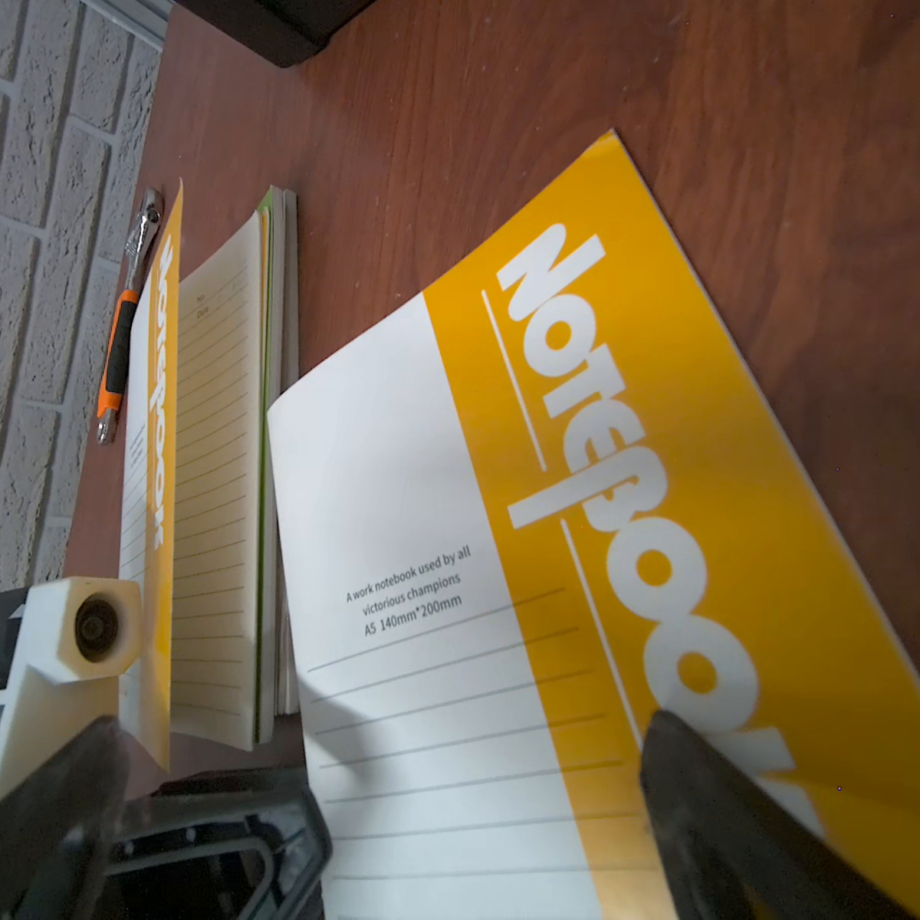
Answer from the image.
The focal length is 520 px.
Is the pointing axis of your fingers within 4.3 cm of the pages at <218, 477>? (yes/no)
no

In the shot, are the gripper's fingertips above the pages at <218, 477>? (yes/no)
no

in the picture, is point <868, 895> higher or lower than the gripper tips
lower

